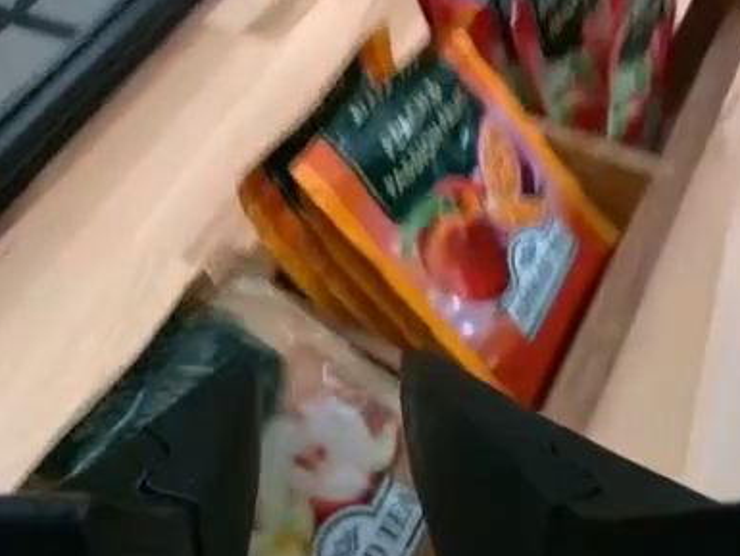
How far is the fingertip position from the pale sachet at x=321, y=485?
I estimate 2.3 centimeters.
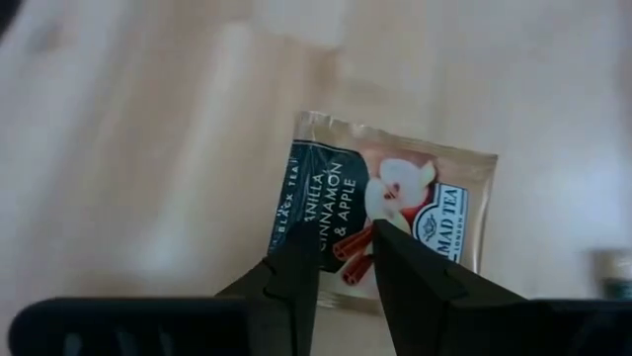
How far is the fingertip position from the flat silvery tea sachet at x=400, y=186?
I estimate 2.5 centimeters.
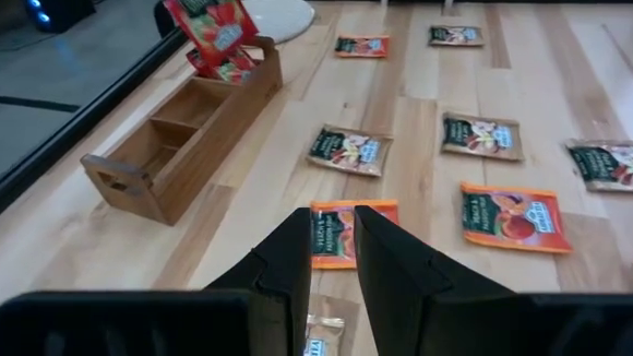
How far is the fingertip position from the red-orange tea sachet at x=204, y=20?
I estimate 31.4 centimeters.
